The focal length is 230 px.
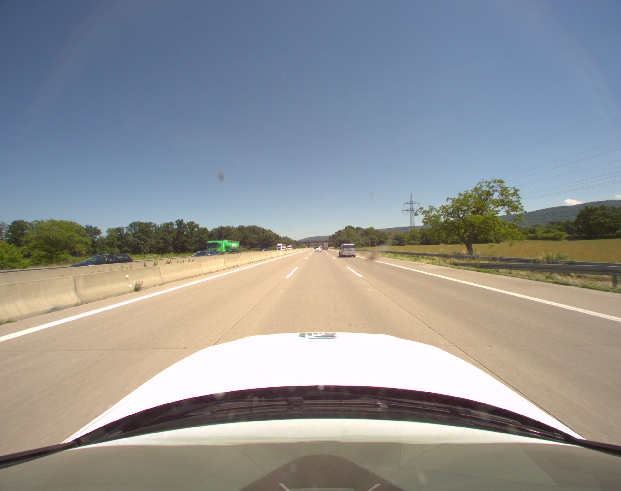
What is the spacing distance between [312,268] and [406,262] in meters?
9.38

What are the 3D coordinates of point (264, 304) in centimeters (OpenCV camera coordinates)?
(-135, 160, 621)

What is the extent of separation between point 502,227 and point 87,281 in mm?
31258

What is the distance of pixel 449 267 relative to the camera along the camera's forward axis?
15706 mm

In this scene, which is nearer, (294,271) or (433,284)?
(433,284)

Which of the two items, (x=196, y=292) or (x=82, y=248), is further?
(x=82, y=248)

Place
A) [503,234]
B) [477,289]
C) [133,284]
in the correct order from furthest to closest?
[503,234]
[133,284]
[477,289]

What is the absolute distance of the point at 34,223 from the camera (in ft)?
171

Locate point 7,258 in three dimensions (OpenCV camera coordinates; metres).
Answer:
(-30.29, 1.35, 22.87)

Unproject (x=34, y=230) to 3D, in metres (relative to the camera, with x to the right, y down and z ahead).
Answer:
(-62.92, -3.01, 52.09)

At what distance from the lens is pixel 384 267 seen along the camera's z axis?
16.3 metres

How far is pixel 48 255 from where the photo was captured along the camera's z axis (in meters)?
52.7

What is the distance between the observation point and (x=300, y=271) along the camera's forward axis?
1439 centimetres

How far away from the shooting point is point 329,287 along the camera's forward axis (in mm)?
8534

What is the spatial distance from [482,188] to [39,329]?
118 feet

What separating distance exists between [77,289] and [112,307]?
1.54 m

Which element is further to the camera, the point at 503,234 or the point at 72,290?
the point at 503,234

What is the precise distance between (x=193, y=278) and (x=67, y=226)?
2658 inches

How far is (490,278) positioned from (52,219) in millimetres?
81928

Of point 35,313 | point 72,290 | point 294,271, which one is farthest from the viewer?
point 294,271

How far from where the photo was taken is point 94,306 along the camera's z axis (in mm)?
6393

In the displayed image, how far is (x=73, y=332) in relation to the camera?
4354 mm

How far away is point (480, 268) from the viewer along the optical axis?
13.6 metres
